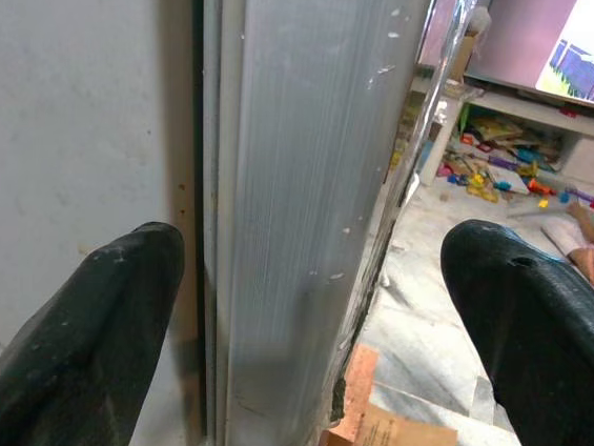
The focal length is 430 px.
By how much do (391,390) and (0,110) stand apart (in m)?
1.049

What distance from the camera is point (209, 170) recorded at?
0.332ft

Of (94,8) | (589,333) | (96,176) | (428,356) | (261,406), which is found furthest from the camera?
(428,356)

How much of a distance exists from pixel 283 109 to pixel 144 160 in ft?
0.133

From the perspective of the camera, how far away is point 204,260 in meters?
0.115

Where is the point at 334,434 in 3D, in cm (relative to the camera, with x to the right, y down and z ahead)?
(6.6, 37.0, 74.6)

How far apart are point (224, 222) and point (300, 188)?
2.2cm

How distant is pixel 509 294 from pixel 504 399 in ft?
0.063

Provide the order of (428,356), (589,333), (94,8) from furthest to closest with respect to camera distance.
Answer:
1. (428,356)
2. (94,8)
3. (589,333)

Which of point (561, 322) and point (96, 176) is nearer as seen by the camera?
point (561, 322)

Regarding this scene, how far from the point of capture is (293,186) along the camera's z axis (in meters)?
0.090

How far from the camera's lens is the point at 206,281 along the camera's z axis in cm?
11.6

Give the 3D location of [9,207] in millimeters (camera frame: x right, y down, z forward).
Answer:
(-71, -4, 105)

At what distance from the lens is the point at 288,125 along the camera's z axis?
0.082m

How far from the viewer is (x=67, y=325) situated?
0.061m

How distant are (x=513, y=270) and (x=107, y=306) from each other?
68 mm

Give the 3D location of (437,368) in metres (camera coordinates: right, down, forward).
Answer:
(0.353, 0.365, 1.074)

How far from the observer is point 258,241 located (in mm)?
98

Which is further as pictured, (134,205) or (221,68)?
(134,205)

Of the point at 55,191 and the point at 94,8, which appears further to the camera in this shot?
the point at 55,191

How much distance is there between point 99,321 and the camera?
6.2 centimetres

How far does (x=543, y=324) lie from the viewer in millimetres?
68
